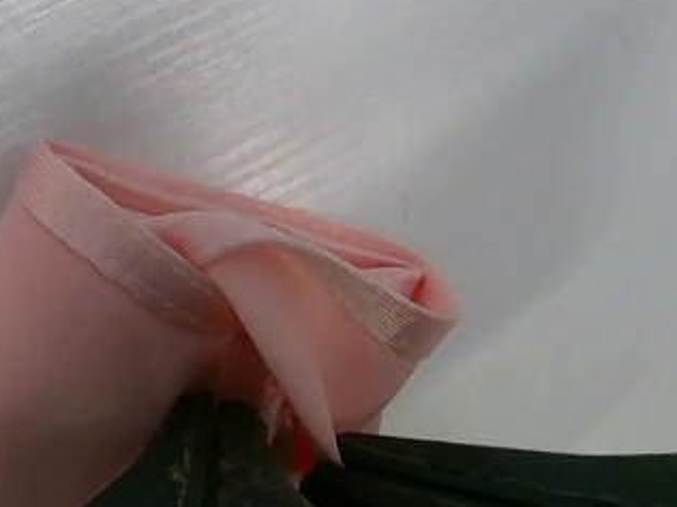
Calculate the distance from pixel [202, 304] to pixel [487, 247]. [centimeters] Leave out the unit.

8.1

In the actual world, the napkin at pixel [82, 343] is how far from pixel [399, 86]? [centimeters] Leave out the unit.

7.9

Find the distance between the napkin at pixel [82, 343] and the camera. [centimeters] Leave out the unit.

12.1

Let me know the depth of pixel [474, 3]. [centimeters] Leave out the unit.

17.0

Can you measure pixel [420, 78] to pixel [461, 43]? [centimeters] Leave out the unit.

1.1

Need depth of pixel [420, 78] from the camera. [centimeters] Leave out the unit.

16.6

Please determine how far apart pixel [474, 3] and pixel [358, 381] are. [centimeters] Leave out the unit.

7.9

